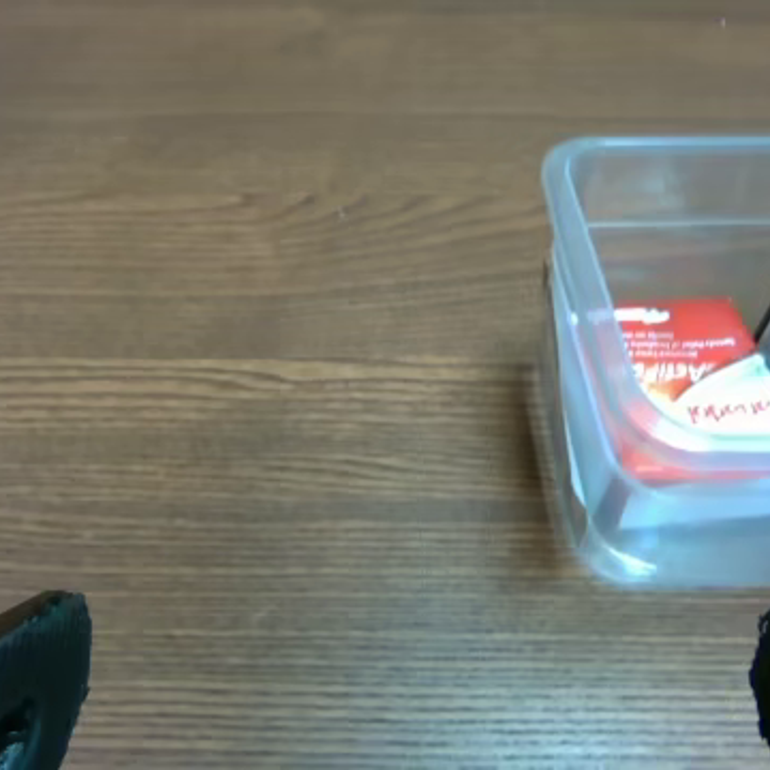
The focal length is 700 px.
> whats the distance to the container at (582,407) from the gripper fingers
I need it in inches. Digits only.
4.9
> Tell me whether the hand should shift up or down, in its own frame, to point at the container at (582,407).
down
